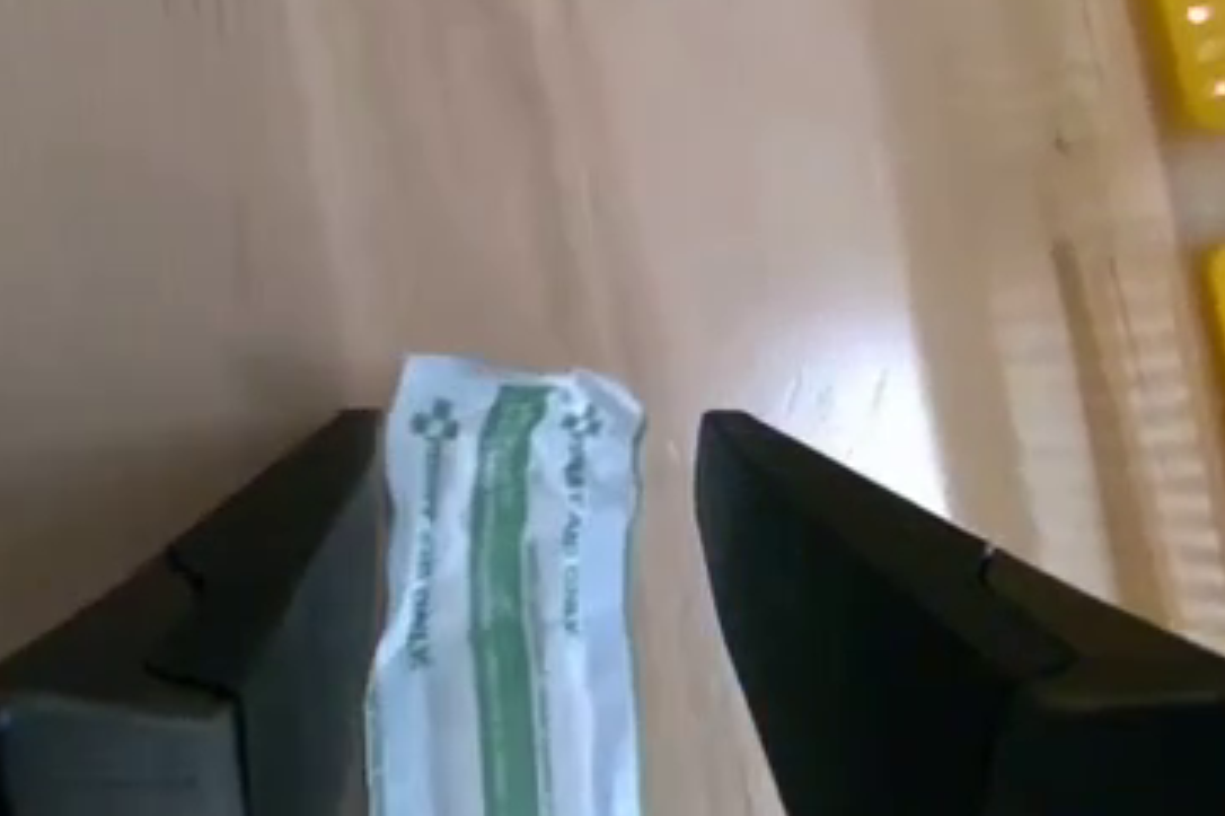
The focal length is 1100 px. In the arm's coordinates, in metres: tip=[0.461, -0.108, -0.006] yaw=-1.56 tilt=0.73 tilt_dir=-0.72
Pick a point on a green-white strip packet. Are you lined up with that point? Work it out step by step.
Green-white strip packet: at (499, 587)
Spot straight below the gripper: (549, 451)
Gap right in the image ≈ -0.006 m
Gap up in the image ≈ -0.013 m
Image right, in the arm's axes = (cos(yaw), sin(yaw)) = (cos(-1.56), sin(-1.56)) = (0.011, -1.000)
Image up, in the arm's axes = (-sin(yaw), cos(yaw)) = (1.000, 0.011)
Move = gap right × image right + gap up × image up = -0.006 × (0.011, -1.000) + (-0.013) × (1.000, 0.011) = (-0.013, 0.006) m
New position = tip + move = (0.461, -0.108) + (-0.013, 0.006) = (0.448, -0.102) m
Length of the move = √((-0.013)² + 0.006²) = 0.014 m
Lined up (within 0.02 m)? 0.014 < 0.02, so yes
